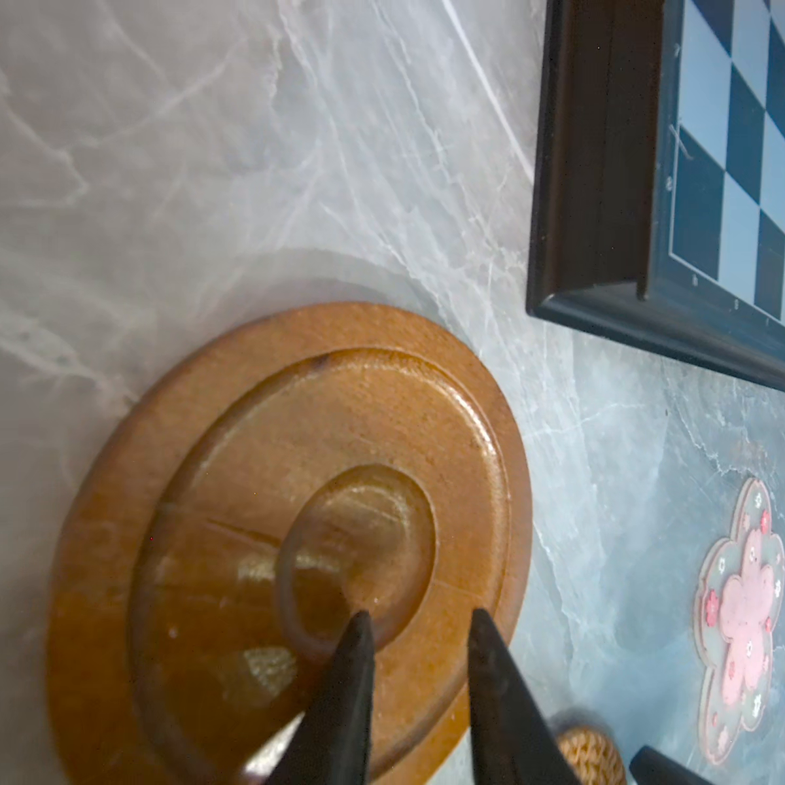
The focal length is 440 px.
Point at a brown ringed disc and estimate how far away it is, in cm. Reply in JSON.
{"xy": [285, 476], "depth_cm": 8.6}
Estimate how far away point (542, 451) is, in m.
0.147
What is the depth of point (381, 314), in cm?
9.6
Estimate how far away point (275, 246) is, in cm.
9.1
